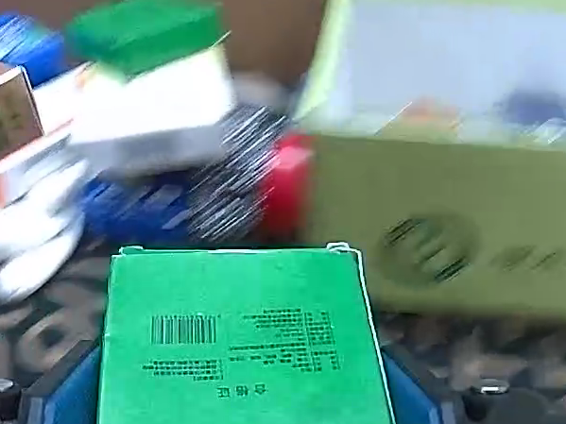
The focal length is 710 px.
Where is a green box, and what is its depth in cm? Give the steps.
Position in the image: (243, 383)
Edges: (99, 382), (385, 379)
Apparent size = sqrt((385 - 99)^2 + (382 - 379)^2) = 286 px
Actual size: about 5.1 cm
Depth = focal length * actual size / apparent size = 710 * 5.1 / 286 = 12.7 cm
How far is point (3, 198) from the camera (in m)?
0.315
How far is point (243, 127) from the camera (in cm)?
32.8
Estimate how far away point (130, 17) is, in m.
0.352
